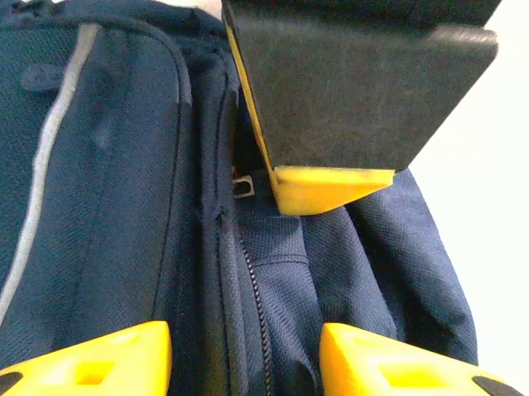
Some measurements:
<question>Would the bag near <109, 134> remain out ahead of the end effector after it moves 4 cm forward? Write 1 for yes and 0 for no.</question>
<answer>1</answer>
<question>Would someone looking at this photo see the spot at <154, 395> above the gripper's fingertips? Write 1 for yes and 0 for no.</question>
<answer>0</answer>
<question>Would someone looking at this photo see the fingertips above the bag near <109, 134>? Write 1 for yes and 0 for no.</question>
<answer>0</answer>
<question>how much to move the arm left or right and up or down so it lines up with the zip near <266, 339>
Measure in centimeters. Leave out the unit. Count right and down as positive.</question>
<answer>(+0.6, -0.1)</answer>
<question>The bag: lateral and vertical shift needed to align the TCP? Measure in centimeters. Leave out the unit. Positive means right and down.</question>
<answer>(-5.3, -4.1)</answer>
